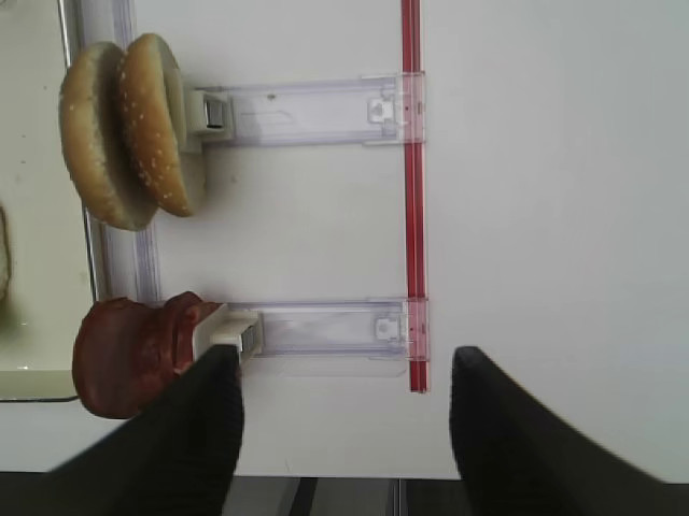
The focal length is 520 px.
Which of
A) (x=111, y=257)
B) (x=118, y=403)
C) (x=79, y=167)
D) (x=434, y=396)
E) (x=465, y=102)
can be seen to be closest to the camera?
(x=434, y=396)

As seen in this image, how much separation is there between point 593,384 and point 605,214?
0.329 ft

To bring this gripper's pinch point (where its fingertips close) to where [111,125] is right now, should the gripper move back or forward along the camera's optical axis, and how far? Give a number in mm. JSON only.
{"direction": "forward", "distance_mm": 116}

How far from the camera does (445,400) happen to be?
0.09 metres

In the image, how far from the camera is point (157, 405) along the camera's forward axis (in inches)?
3.48

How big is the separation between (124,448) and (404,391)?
262 mm

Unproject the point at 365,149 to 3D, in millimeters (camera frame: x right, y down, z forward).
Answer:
(10, -53, 303)

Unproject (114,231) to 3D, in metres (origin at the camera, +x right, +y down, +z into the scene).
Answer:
(-0.141, -0.006, 0.320)

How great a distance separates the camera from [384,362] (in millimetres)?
320

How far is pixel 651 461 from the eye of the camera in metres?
0.32

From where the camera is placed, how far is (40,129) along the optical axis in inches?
12.42

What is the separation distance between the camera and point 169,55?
0.26 metres

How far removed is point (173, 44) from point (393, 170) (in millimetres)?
145

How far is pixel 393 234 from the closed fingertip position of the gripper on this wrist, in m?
0.20

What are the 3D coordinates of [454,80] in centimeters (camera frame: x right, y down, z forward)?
(6.0, -9.0, 29.3)

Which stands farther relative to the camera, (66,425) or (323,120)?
(66,425)

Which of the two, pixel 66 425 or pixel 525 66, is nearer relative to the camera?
pixel 525 66

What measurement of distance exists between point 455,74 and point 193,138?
0.482ft

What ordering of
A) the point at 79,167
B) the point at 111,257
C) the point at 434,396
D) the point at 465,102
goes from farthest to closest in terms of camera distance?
the point at 111,257, the point at 465,102, the point at 79,167, the point at 434,396

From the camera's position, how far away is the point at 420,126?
0.979 feet

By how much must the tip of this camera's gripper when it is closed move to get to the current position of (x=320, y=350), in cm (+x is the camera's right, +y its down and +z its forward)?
(-1.7, 3.4, 20.3)

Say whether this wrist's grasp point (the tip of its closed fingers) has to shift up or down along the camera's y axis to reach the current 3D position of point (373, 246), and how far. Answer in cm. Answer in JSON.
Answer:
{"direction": "up", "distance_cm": 3.0}

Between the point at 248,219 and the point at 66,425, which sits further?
the point at 66,425

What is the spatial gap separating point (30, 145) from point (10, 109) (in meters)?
0.02

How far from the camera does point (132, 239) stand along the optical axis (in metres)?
0.32

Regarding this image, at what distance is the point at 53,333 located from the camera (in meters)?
0.33

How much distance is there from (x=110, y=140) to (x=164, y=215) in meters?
0.09
